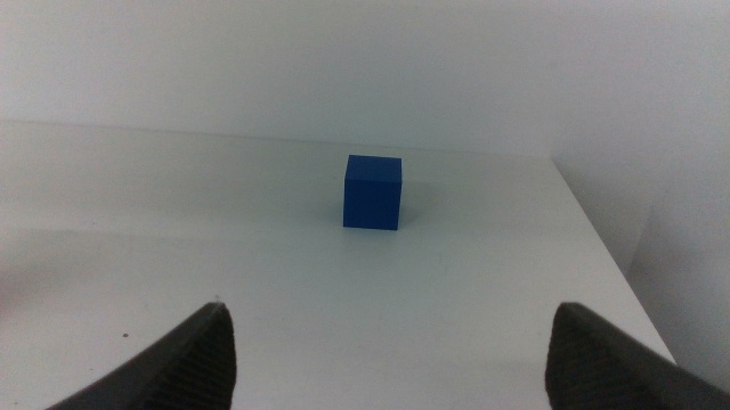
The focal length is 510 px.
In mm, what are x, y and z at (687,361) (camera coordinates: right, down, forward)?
(376, 176, 588)

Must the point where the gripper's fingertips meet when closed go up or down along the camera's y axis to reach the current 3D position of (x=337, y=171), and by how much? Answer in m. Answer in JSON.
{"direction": "up", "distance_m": 0.073}

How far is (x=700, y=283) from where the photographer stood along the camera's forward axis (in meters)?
0.58

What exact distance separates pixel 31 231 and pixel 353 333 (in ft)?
0.96

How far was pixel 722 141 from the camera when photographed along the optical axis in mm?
559

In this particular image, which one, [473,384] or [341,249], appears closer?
[473,384]

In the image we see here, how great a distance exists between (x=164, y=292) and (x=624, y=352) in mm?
349

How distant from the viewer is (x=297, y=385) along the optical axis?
31.5 centimetres

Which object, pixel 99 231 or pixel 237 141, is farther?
pixel 237 141

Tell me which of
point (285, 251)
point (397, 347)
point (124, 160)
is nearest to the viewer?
point (397, 347)

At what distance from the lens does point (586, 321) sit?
0.341 feet

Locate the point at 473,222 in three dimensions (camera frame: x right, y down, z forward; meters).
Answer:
(0.113, 0.015, 0.498)

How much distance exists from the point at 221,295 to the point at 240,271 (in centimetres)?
3.1

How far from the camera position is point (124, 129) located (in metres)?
0.64

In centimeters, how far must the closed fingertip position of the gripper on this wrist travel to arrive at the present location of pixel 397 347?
23.8

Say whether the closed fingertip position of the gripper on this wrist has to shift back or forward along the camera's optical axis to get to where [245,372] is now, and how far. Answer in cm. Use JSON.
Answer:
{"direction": "forward", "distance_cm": 20.2}

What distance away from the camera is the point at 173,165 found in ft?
1.86

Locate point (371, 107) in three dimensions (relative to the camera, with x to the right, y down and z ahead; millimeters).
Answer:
(17, -122, 627)

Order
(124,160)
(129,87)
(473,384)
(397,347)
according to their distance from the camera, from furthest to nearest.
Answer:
1. (129,87)
2. (124,160)
3. (397,347)
4. (473,384)

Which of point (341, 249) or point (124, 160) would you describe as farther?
point (124, 160)

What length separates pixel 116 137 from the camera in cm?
62.1

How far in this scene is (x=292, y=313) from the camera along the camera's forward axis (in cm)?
37.0

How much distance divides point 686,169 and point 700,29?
0.16 meters

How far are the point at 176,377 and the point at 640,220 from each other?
2.400 feet

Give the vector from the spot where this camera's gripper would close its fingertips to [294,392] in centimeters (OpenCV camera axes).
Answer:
(-4.5, 7.9, 19.1)

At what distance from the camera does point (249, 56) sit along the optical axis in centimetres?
60.0

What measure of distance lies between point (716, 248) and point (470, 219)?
0.924ft
